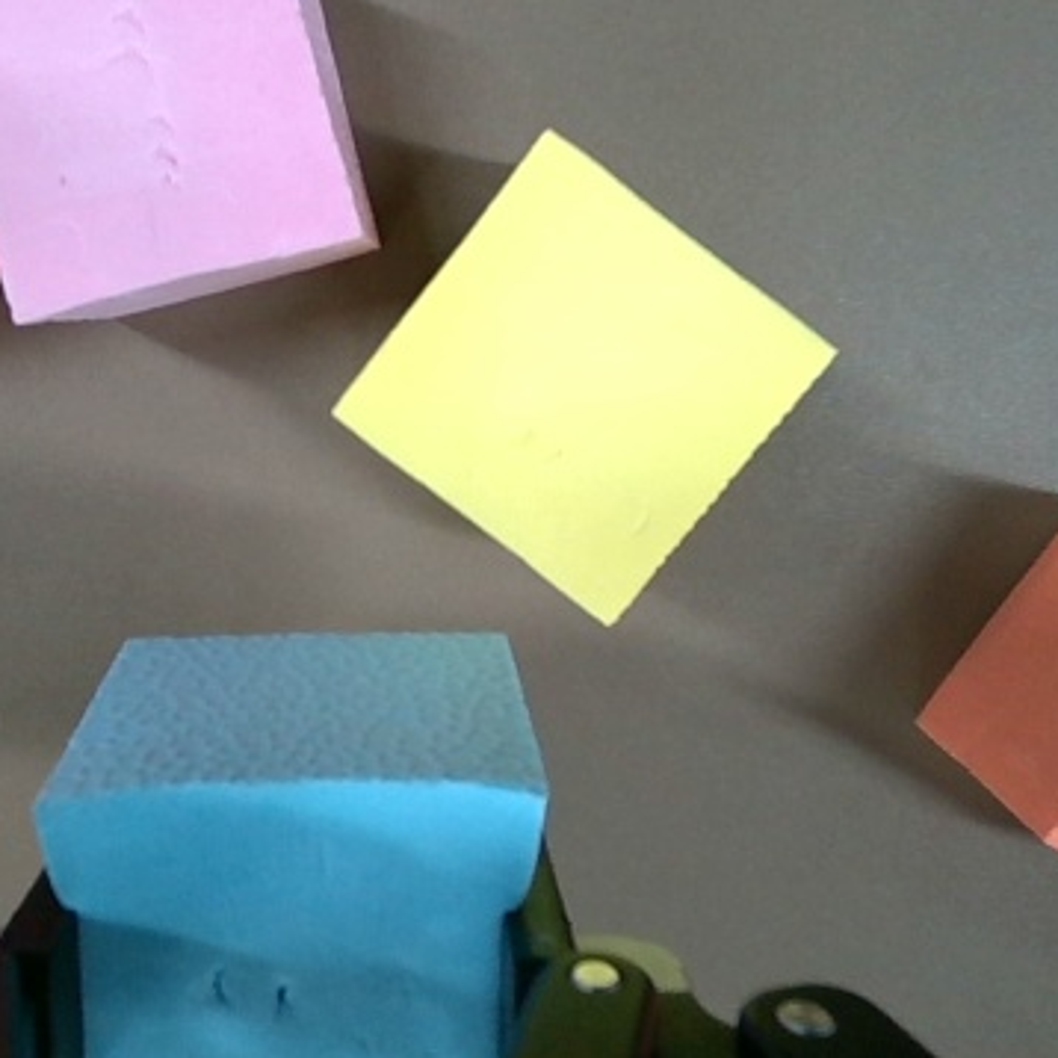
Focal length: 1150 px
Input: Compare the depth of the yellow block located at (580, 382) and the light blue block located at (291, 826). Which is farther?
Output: yellow block
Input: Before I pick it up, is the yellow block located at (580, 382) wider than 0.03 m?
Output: yes
